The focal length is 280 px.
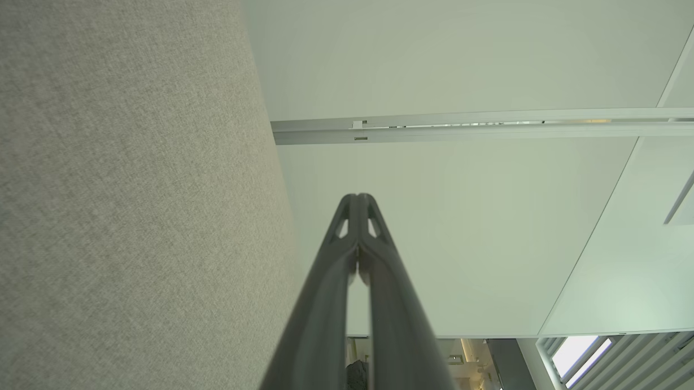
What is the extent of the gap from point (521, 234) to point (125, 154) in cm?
101.1

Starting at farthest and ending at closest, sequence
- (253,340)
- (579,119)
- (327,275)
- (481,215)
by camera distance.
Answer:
1. (481,215)
2. (579,119)
3. (253,340)
4. (327,275)

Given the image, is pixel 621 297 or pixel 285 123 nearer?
pixel 285 123

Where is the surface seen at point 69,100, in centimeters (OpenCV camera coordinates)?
(-13.5, -4.6, 12.6)

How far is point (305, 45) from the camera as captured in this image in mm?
607

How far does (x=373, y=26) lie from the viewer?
575 millimetres

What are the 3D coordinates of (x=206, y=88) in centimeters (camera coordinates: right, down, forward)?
(-12.2, -9.3, 23.6)

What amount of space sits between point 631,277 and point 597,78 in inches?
31.40

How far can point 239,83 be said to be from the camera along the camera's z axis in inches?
11.88

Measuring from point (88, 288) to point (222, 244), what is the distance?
0.12 m

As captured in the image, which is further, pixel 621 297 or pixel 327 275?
pixel 621 297

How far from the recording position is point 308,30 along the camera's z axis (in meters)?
0.59

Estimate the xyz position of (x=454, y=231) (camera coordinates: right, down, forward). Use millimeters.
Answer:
(350, 118, 894)

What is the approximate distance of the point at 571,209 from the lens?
31.68 inches

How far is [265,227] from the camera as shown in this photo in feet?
1.19

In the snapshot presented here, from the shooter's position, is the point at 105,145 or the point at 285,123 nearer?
the point at 105,145

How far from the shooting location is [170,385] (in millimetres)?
192

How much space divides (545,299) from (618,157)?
60.6cm

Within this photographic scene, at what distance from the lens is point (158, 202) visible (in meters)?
0.18

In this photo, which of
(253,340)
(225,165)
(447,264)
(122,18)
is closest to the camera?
(122,18)

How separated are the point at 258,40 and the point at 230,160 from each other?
465 mm

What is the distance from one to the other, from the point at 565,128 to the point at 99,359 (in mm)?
894

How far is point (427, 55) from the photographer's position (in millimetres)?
600
